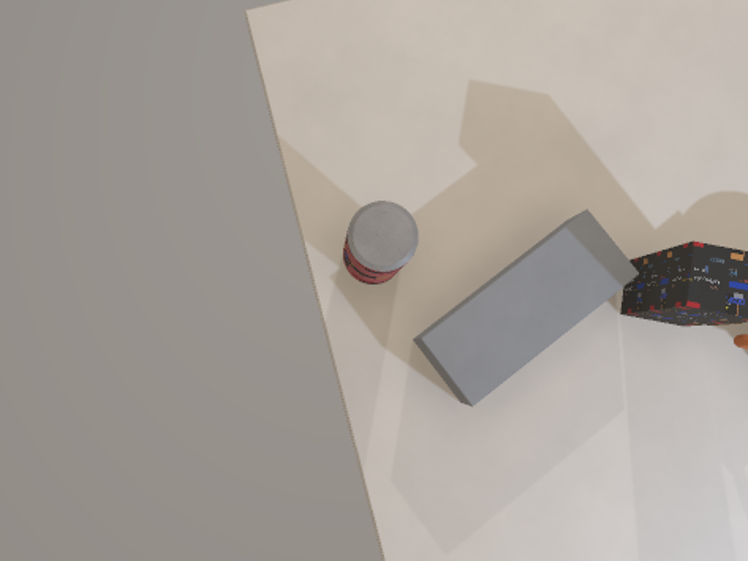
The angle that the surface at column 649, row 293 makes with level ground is 90°.
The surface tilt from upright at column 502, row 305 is 90°.
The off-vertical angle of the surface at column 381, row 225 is 90°.
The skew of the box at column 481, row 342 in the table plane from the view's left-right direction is 37°.
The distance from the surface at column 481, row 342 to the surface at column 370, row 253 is 134 mm.
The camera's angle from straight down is 6°.
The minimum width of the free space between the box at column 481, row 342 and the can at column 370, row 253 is 53 mm.
